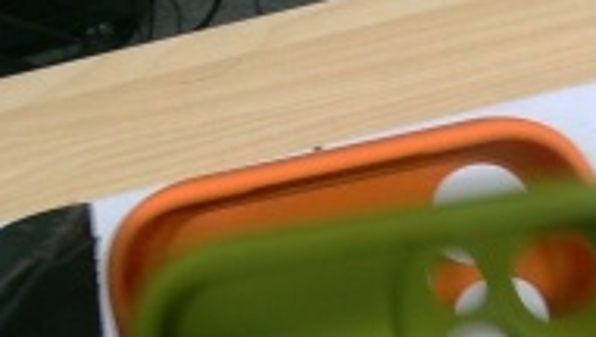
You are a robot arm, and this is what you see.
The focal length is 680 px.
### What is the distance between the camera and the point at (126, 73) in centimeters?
Somewhere near 31.4 cm.

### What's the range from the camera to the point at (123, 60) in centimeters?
Roughly 32.0 cm.

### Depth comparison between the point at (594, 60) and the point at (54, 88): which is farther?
The point at (54, 88) is further.

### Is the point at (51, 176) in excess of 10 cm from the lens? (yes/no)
yes

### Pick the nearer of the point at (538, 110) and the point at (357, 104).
The point at (538, 110), it seems.

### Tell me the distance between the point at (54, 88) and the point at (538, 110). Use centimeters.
Roughly 21.2 cm in a straight line.

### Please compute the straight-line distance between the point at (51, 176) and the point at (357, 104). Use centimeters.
approx 13.1 cm

